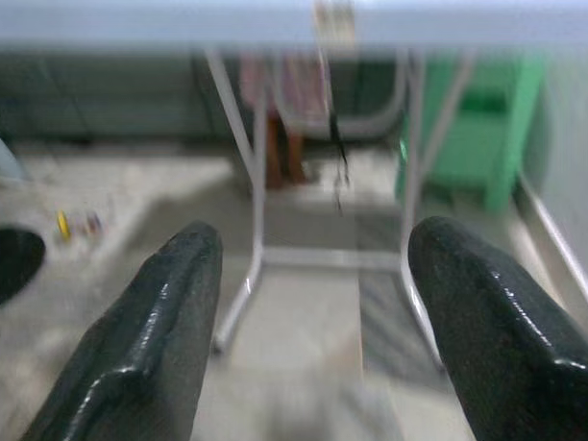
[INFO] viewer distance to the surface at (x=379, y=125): 78.9 cm.
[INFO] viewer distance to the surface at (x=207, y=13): 31.1 cm.
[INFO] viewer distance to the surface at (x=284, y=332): 90.7 cm.
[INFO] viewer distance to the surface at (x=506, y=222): 111.9 cm.
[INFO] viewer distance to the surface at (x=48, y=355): 90.0 cm.
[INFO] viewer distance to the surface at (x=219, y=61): 64.3 cm.
